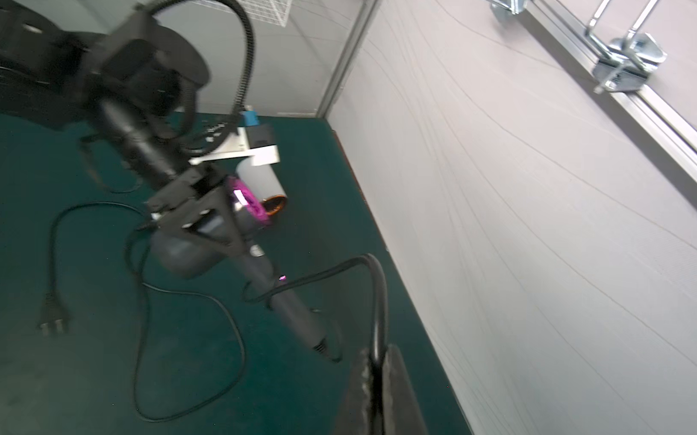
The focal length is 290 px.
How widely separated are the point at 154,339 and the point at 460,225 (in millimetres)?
583

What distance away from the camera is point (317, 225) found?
73.1 centimetres

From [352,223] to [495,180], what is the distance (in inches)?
14.89

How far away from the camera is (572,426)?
473mm

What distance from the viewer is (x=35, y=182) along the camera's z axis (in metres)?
0.53

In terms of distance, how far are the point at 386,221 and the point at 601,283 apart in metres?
0.48

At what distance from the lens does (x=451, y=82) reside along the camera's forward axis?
582 mm

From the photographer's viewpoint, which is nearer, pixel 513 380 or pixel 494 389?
pixel 513 380

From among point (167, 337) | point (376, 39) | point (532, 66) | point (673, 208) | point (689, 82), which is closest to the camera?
point (689, 82)

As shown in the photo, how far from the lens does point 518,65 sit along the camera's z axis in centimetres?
46.8

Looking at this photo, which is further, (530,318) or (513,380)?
(513,380)

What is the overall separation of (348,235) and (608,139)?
1.804ft

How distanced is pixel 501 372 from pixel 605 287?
0.26 meters

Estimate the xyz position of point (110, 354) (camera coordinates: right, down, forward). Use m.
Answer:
(-0.341, 0.184, 0.460)

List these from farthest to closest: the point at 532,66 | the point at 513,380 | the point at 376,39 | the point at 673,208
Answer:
1. the point at 376,39
2. the point at 513,380
3. the point at 532,66
4. the point at 673,208

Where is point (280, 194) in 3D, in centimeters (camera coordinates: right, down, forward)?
(-14.1, -4.8, 63.3)

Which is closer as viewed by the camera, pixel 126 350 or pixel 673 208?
pixel 673 208

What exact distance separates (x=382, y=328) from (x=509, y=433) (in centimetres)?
66.8

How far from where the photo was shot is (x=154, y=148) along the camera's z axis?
0.990 feet

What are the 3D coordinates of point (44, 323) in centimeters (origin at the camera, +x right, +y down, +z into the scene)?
(-41.9, 13.5, 44.8)

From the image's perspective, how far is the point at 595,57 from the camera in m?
0.34

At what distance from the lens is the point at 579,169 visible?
1.366ft

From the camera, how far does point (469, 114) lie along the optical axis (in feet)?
1.83
